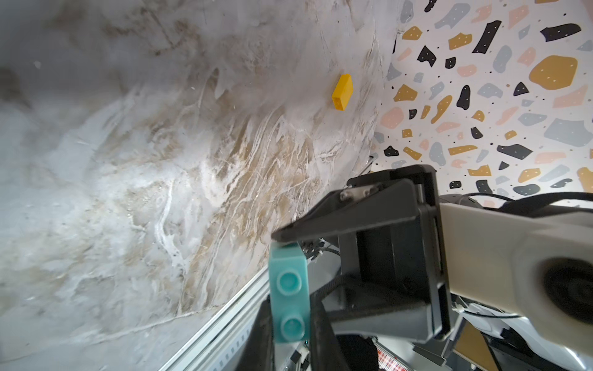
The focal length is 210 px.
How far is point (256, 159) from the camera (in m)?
0.235
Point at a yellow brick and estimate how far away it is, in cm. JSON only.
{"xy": [344, 88], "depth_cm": 32.2}
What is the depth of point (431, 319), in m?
0.120
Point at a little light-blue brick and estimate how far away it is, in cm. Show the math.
Position in the image: (287, 266)
Edges: (270, 293), (308, 290)
Size in pixels = √((308 - 270)² + (293 - 290)²) = 38 px
True size ≈ 1.5 cm
Distance from the camera = focal length · true size / size in pixels = 210 · 1.5 / 38 = 8.3 cm
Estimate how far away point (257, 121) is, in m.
0.217
